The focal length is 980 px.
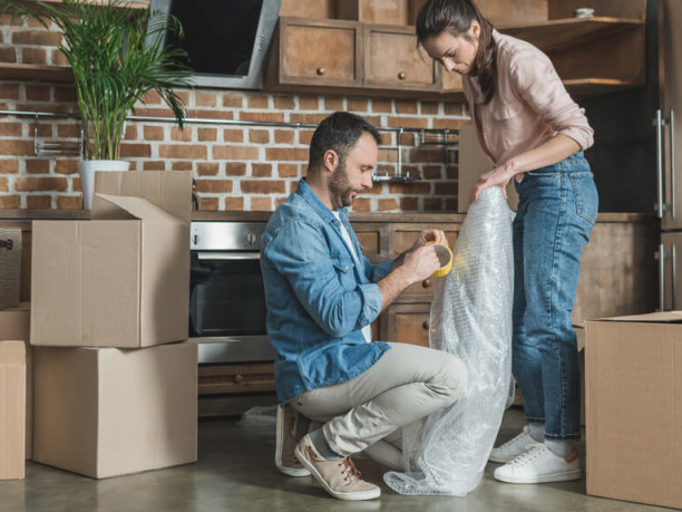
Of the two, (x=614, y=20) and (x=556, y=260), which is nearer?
(x=556, y=260)

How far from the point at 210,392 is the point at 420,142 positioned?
5.49 feet

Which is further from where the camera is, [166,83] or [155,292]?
[166,83]

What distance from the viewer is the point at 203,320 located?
3.71 metres

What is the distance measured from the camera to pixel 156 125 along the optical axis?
4.26 meters

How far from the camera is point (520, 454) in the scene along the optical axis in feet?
9.23

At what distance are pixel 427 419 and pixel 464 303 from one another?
321 mm

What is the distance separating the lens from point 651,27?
13.9 feet

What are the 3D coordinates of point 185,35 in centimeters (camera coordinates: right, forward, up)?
(-66, 409, 94)

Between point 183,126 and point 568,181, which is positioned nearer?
point 568,181

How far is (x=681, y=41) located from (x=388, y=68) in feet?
4.01

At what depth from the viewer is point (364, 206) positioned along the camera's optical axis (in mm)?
4580

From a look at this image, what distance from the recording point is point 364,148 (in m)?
2.56

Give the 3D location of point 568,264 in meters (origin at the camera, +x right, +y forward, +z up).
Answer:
(0.63, 2.74, -0.02)

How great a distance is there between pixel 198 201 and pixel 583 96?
1822mm

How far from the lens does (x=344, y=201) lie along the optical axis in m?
2.62

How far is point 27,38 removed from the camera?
4063 mm

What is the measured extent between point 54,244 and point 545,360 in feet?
4.71

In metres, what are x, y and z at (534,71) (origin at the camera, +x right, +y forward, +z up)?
(0.53, 2.68, 0.50)

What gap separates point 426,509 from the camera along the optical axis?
2.45 meters

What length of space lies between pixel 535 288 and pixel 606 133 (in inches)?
77.6
